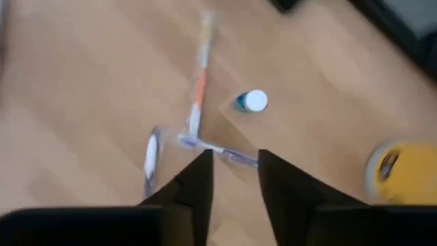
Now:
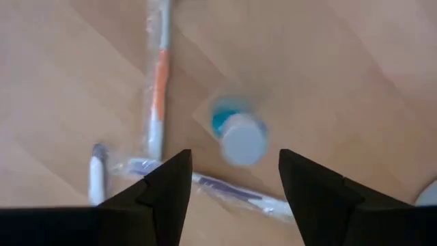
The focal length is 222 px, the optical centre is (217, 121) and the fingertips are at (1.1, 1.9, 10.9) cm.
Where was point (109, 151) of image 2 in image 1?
[163, 131]
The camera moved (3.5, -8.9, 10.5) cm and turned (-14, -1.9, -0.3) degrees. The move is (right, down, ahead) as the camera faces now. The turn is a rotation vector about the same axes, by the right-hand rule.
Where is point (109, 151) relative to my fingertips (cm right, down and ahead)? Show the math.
In image 1: (163, 131)
Lens distortion: small
Corrected for the turn = (163, 131) rotated by (14, 1.9, 0.3) degrees = (170, 76)
Shift in y = 76 - 151 = -75 px
Pixels from centre = 76 - 121 = -45 px
Depth = (focal length · move down - pixels from centre · move ahead) / shift = (222 · (-8.9) - (-45) · 10.5) / (-75) = (-1975.8 - (-472.5)) / (-75) = -1503.3 / (-75) = 20.0 cm
Right of the camera = (x - centre x) · depth / focal length = (109 - 217) · 20.0 / 222 = -9.7 cm
Down from the camera = (y - centre y) · depth / focal length = (151 - 121) · 20.0 / 222 = 2.7 cm
Offset = (right, down, depth) - fingertips = (-9.7, 2.7, 20.0) - (1.1, 1.9, 10.9) = (-10.8, 0.8, 9.1) cm
Between the fingers? no
